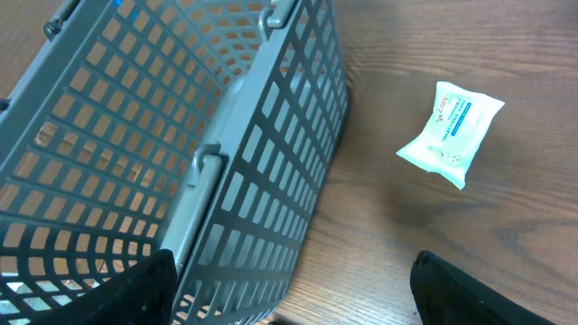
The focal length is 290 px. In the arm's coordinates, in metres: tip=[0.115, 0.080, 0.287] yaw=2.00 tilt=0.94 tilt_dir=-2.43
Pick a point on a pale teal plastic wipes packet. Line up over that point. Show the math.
Pale teal plastic wipes packet: pixel (440, 152)
Spot straight below the gripper: (378, 290)
Offset right in the picture ≈ 0.095 m
Offset up in the picture ≈ 0.158 m
Picture right, in the arm's axes = (cos(yaw), sin(yaw)) = (cos(2.00), sin(2.00)) = (-0.416, 0.909)
Picture up, in the arm's axes = (-sin(yaw), cos(yaw)) = (-0.909, -0.416)
Move = offset right × picture right + offset up × picture up = 0.095 × (-0.416, 0.909) + 0.158 × (-0.909, -0.416) = (-0.183, 0.021) m
Goal = tip + move = (0.115, 0.080) + (-0.183, 0.021) = (-0.068, 0.101) m
Distance to move = √((-0.183)² + 0.021²) = 0.184 m
Lined up before the move (within 0.02 m)? 0.184 ≥ 0.02, so no
